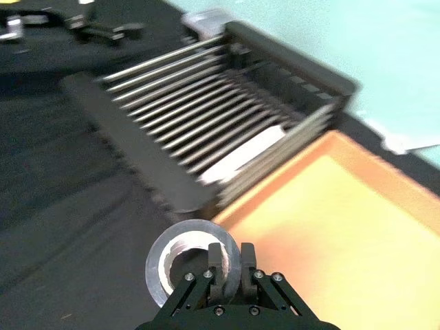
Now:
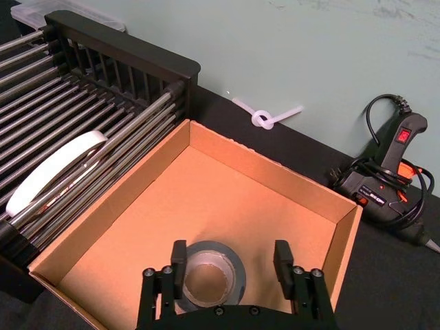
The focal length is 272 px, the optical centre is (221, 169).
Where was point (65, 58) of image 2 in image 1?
[226, 60]
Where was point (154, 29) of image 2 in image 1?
[303, 45]
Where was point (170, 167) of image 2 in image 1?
[306, 169]
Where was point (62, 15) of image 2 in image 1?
[237, 26]
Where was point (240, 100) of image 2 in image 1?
[375, 122]
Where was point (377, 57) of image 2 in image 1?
out of view
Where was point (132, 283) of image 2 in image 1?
[274, 258]
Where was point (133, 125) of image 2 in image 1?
[302, 128]
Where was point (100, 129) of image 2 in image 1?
[249, 124]
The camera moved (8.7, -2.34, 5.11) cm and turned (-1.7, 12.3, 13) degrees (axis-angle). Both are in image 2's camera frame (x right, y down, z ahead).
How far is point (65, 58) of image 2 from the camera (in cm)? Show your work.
Match in image 1: (226, 60)
Lens distortion: small
Without the rotation = (226, 60) rotated by (1.7, -12.3, -13) degrees = (140, 56)
Parallax in x = 140 - 65 = 75 px
Pixels from centre = 140 - 221 = -81 px
Depth = (focal length * move right - pixels from centre * move ahead) / parallax = (272 * 8.7 - (-81) * 5.11) / 75 = (2366.4 - (-413.91)) / 75 = 2780.31 / 75 = 37.1 cm
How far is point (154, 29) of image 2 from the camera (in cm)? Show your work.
Match in image 1: (303, 45)
Lens distortion: small
Without the rotation = (303, 45) rotated by (1.7, -12.3, -13) degrees = (214, 30)
Parallax in x = 214 - 154 = 60 px
Pixels from centre = 214 - 221 = -7 px
Depth = (focal length * move right - pixels from centre * move ahead) / parallax = (272 * 8.7 - (-7) * 5.11) / 60 = (2366.4 - (-35.77)) / 60 = 2402.17 / 60 = 40.0 cm
